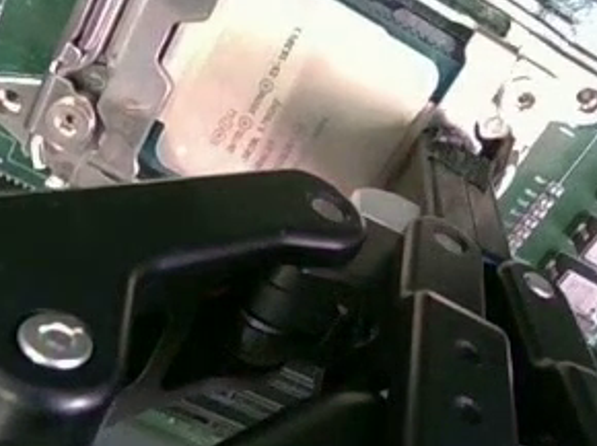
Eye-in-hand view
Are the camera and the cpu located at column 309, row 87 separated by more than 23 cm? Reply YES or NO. NO
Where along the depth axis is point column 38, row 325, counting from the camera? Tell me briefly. Roughly 7.6 cm.
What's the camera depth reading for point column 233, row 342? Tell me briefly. 11.3 cm, roughly.
